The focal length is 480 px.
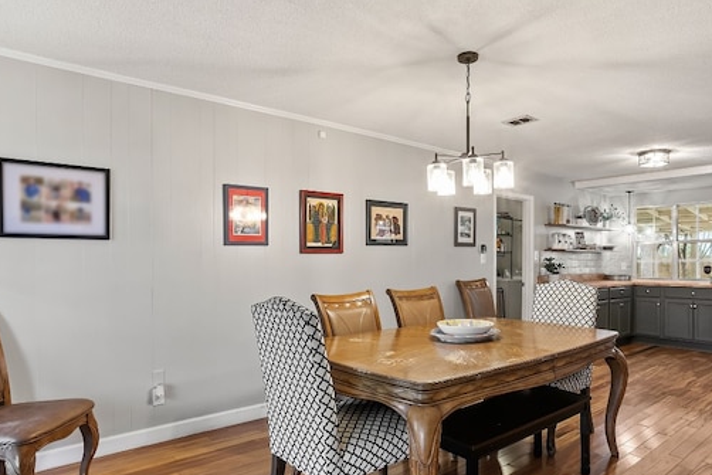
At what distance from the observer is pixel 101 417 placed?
2906 mm

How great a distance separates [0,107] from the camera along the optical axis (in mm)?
2662

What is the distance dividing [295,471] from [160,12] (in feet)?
7.63

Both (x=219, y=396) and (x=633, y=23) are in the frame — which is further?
(x=219, y=396)

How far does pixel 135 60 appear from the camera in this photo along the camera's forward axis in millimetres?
2752

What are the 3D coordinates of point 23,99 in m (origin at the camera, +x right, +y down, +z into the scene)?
(-1.80, -0.74, 2.73)

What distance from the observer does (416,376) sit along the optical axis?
176cm

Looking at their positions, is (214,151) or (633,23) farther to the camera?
(214,151)

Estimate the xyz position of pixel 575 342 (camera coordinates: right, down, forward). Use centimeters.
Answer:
(112, 54, 241)

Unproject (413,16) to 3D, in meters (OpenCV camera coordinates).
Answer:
(0.26, -0.98, 2.18)

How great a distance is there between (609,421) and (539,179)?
3800mm

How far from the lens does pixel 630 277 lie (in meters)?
7.09

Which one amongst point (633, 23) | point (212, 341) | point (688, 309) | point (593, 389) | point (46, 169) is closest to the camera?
point (633, 23)

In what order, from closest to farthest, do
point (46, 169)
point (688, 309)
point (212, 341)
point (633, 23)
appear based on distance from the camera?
point (633, 23), point (46, 169), point (212, 341), point (688, 309)

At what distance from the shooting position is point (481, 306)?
4843 millimetres

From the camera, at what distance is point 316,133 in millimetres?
3886

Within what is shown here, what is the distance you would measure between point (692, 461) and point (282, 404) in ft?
7.95

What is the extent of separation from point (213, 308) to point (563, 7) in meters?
2.70

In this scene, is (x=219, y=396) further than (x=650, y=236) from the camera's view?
No

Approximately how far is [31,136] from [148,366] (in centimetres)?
148

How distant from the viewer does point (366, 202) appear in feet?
13.7

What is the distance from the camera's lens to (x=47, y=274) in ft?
9.03

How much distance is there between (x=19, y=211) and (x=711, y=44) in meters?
3.71
